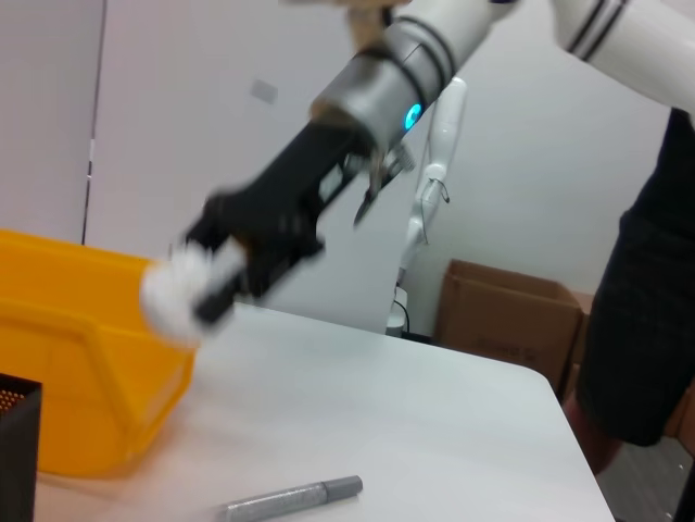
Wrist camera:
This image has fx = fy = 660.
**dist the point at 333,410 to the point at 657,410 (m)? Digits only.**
0.81

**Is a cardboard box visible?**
yes

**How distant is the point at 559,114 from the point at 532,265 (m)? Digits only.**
0.61

